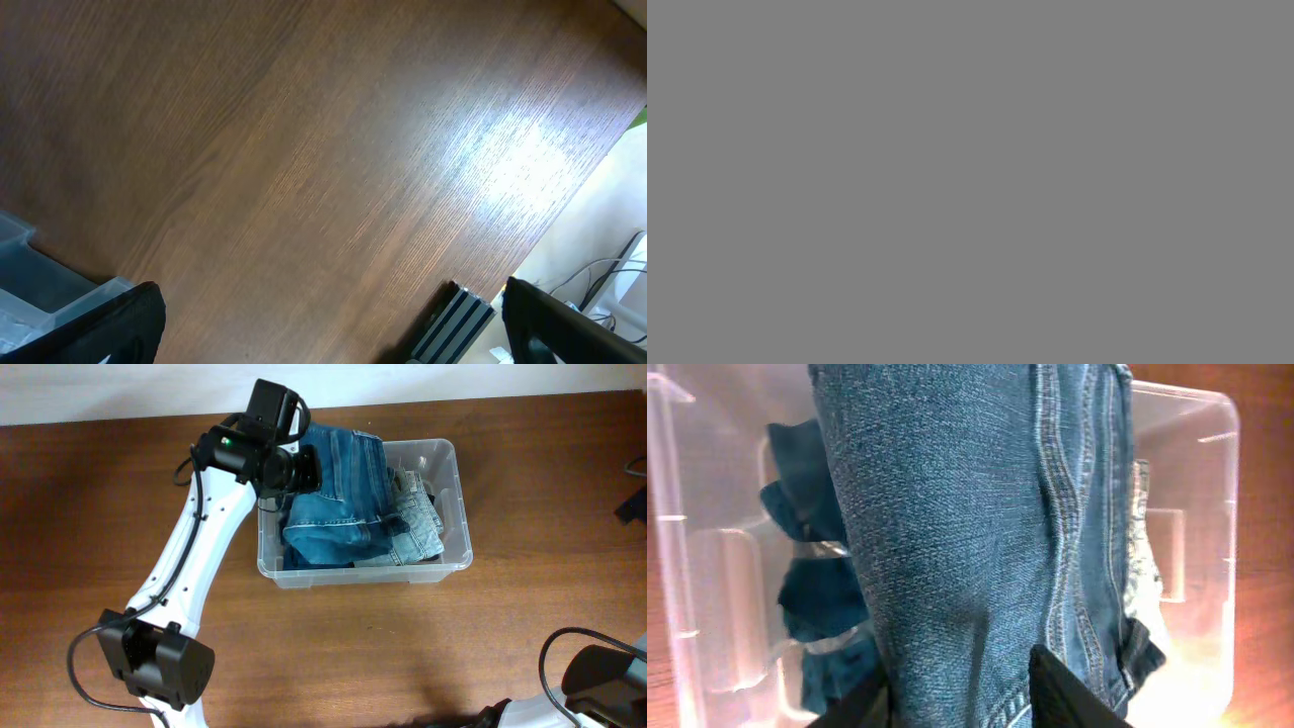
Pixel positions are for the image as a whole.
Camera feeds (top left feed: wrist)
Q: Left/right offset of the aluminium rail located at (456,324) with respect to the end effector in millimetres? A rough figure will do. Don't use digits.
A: Right: one hundred sixty-seven millimetres.
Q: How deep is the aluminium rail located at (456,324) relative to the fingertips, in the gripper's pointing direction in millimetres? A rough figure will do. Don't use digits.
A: Two hundred twenty-four millimetres.
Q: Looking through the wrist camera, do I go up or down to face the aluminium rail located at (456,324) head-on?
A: Down.
